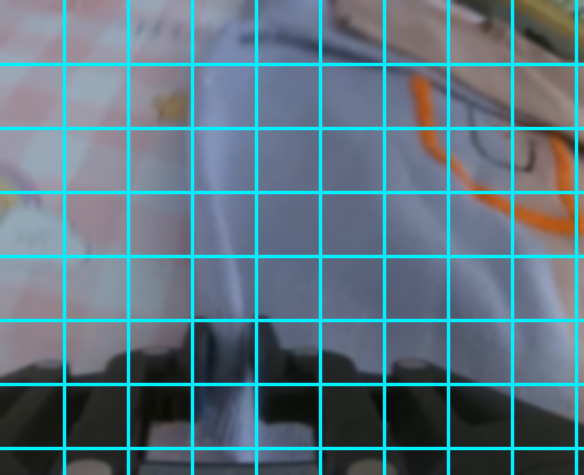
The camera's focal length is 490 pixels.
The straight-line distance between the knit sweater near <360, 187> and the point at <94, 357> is fourteen centimetres.
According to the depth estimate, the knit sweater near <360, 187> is twenty-two centimetres from the camera.
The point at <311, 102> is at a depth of twenty-six centimetres.
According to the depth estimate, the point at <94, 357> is fifteen centimetres from the camera.
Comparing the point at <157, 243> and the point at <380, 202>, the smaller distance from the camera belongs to the point at <157, 243>.
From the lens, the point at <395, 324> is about eighteen centimetres away.
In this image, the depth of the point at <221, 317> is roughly fourteen centimetres.
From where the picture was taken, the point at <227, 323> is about fourteen centimetres away.
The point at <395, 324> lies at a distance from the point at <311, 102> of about thirteen centimetres.
